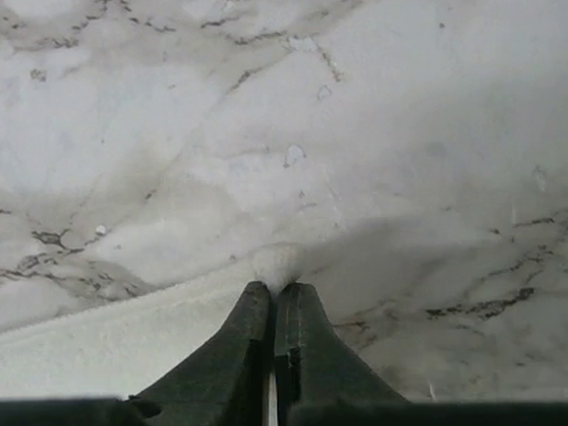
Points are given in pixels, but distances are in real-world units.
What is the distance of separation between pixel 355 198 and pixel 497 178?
0.136ft

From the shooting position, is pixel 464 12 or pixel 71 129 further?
pixel 71 129

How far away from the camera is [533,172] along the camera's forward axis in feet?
0.520

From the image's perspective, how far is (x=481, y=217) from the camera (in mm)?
165

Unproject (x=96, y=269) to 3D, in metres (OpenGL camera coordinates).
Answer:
(-0.069, -0.021, -0.219)

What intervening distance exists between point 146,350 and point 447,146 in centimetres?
12.7

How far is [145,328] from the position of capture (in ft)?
0.700

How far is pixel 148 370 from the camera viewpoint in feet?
0.706

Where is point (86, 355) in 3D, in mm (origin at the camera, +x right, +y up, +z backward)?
(-74, -54, -226)

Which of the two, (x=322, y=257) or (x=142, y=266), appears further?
(x=142, y=266)

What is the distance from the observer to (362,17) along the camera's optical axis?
0.174 m

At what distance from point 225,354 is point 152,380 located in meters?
0.130

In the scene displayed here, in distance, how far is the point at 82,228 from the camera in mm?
220

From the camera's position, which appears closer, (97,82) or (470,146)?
(470,146)

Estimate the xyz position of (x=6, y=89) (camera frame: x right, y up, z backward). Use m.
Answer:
(-0.106, 0.047, -0.230)

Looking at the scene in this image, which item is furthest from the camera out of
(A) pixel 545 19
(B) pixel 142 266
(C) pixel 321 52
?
(B) pixel 142 266

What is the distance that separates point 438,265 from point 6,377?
0.181 meters

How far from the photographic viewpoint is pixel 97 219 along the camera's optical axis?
21.7 centimetres

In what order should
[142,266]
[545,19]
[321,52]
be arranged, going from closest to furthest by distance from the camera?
1. [545,19]
2. [321,52]
3. [142,266]

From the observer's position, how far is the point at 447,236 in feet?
0.554

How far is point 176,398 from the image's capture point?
0.077 meters

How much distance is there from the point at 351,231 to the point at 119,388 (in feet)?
0.359

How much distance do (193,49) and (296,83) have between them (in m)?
0.039
